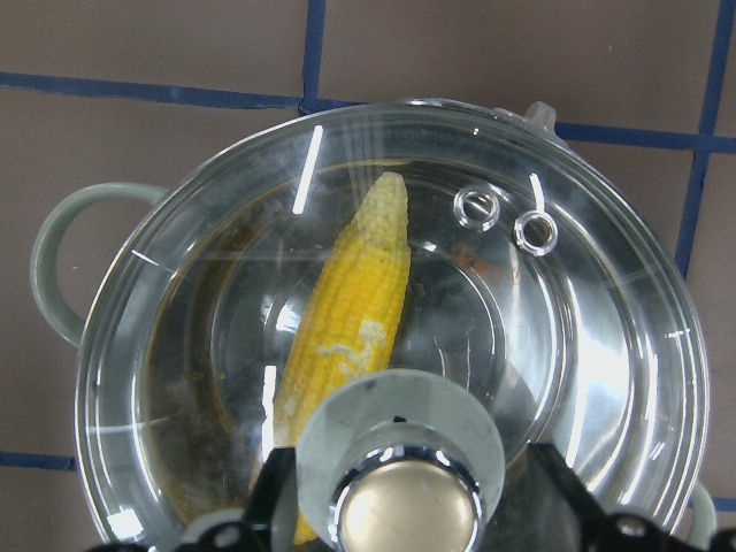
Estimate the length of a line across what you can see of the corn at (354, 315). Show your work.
Real span ~ 4.1 cm
Edges: (309, 300), (396, 329)
Span in the image = sqrt((396 - 309)**2 + (329 - 300)**2) = 92 px
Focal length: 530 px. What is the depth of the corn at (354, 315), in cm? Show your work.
Depth = focal length * real span / span in the image = 530 * 4.1 / 92 = 23.6 cm
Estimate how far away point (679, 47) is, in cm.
31.1
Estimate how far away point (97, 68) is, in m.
0.31
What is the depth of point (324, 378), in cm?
24.0
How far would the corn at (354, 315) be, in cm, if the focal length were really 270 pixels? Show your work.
Depth = focal length * real span / span in the image = 270 * 4.1 / 92 = 12.0 cm
